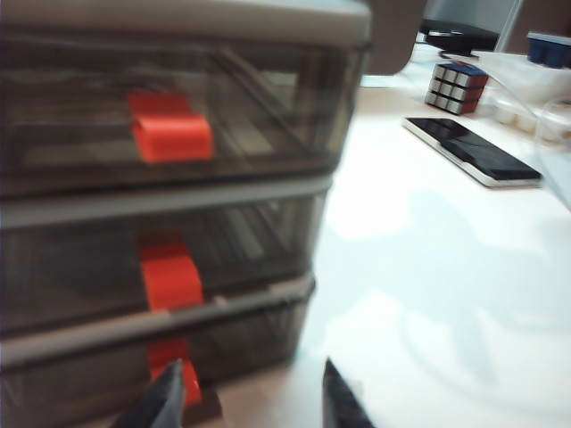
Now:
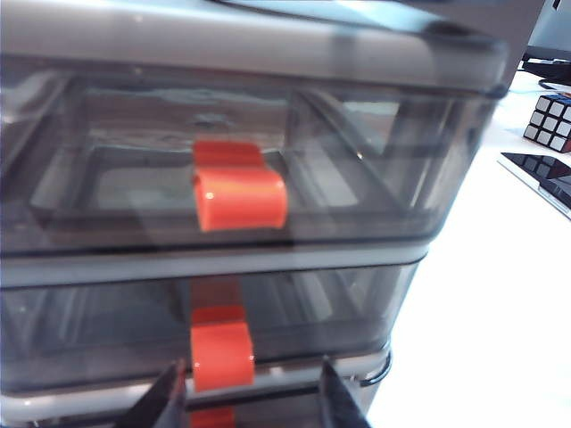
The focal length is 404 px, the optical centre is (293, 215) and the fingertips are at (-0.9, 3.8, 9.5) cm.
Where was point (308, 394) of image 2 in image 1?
[248, 317]
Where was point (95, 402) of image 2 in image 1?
[54, 342]
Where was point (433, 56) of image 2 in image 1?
[316, 18]
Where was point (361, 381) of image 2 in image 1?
[292, 301]
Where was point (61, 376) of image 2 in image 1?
[21, 321]
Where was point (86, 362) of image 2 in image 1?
[43, 307]
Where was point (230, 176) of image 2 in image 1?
[164, 116]
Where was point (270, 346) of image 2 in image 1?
[212, 278]
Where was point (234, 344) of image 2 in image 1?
[181, 271]
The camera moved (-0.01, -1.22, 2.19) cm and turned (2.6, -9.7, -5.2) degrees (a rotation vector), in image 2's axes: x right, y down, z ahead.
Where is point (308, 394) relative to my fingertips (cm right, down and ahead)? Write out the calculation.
In image 1: (248, 317)
Lens distortion: small
Without the rotation = (248, 317) rotated by (-2.6, 9.7, 5.2) degrees = (306, 335)
Shift in y = 335 - 394 = -59 px
Pixels from centre = 335 - 215 = 120 px
Depth = (focal length * move down - pixels from centre * move ahead) / shift = (404 * (-1.22) - 120 * 2.19) / (-59) = (-492.88 - 262.8) / (-59) = -755.68 / (-59) = 12.8 cm
Right of the camera = (x - centre x) * depth / focal length = (308 - 293) * 12.8 / 404 = 0.5 cm
Down from the camera = (y - centre y) * depth / focal length = (394 - 215) * 12.8 / 404 = 5.7 cm
From the fingertips = (right, down, depth) - fingertips = (0.5, 5.7, 12.8) - (-0.9, 3.8, 9.5) = (1.4, 1.9, 3.3) cm
Is that point where the fingertips would close? no
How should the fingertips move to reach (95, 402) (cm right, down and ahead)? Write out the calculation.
In image 1: (54, 342)
Lens distortion: small
Without the rotation = (54, 342) rotated by (-2.6, 9.7, 5.2) degrees = (126, 333)
Shift in y = 333 - 402 = -69 px
Pixels from centre = 333 - 215 = 118 px
Depth = (focal length * move down - pixels from centre * move ahead) / shift = (404 * (-1.22) - 118 * 2.19) / (-69) = (-492.88 - 258.42) / (-69) = -751.3 / (-69) = 10.9 cm
Right of the camera = (x - centre x) * depth / focal length = (95 - 293) * 10.9 / 404 = -5.3 cm
Down from the camera = (y - centre y) * depth / focal length = (402 - 215) * 10.9 / 404 = 5.0 cm
From the fingertips = (right, down, depth) - fingertips = (-5.3, 5.0, 10.9) - (-0.9, 3.8, 9.5) = (-4.4, 1.2, 1.4) cm
Is that point where the fingertips would close? no
